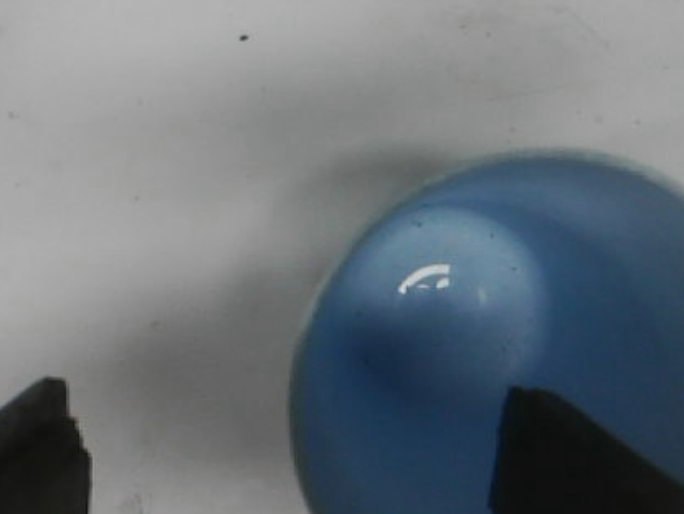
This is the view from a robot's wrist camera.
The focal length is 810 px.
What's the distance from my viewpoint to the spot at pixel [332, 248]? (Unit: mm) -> 202 mm or so.
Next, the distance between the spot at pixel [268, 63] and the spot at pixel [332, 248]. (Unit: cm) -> Just about 4.8 cm.
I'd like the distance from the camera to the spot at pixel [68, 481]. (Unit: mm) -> I'd say 109 mm.
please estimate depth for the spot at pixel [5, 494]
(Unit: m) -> Approximately 0.090 m.
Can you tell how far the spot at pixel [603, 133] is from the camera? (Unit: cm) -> Somewhere near 20.4 cm.
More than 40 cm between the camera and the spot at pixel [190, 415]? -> No
